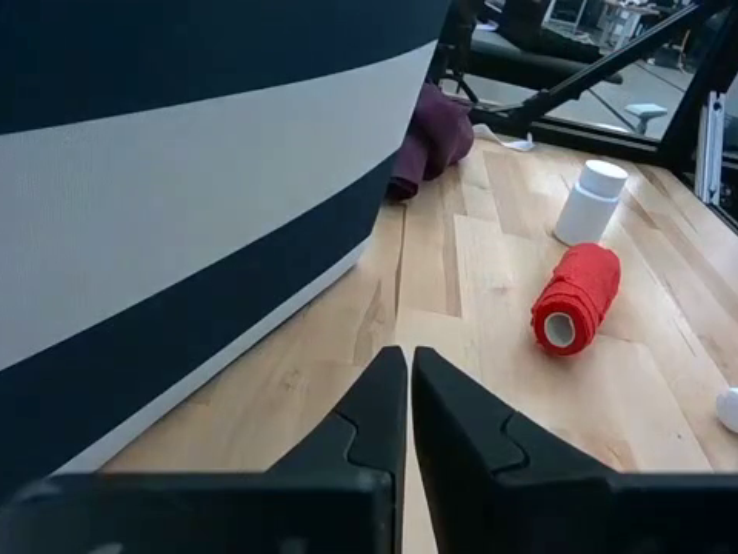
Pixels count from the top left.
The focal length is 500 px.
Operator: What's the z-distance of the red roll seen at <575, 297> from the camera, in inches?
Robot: 12.1
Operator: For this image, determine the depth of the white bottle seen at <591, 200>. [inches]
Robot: 17.2
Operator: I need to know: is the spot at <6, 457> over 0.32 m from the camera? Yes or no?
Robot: No.
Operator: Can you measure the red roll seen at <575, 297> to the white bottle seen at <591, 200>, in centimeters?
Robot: 16.6
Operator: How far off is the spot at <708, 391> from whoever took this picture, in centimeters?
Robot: 32.0
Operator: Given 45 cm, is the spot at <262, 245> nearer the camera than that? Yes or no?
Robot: Yes.
